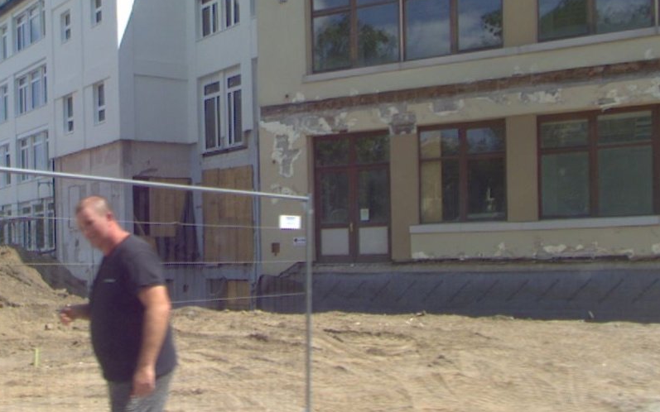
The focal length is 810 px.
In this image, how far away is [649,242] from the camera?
21086 mm

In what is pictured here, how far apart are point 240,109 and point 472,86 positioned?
1747 cm

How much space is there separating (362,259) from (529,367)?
1247 centimetres

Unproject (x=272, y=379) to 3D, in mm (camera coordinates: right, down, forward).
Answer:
(-687, 1976, 9645)

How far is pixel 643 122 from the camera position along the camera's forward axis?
23106 millimetres

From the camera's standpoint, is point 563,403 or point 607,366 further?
point 607,366

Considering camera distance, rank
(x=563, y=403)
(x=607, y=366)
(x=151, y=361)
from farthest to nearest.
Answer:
(x=607, y=366)
(x=563, y=403)
(x=151, y=361)

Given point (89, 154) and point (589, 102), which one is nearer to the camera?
point (589, 102)

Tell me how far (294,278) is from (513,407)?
15281 mm

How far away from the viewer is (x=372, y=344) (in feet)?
43.4

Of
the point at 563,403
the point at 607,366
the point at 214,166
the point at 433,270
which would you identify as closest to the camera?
the point at 563,403

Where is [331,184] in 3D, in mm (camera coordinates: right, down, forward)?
(-39, -697, 28927)

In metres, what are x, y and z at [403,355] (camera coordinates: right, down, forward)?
(1.03, 2.11, 12.31)

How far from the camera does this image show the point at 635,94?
2136cm

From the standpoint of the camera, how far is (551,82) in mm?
22089

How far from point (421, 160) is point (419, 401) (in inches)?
574

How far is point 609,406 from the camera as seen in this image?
879cm

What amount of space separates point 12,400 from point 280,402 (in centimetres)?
279

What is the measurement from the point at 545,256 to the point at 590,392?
40.7ft

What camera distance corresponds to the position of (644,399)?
9429 millimetres

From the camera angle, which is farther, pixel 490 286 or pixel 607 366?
pixel 490 286

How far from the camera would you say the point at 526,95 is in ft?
72.6

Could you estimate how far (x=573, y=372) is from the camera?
10.7m
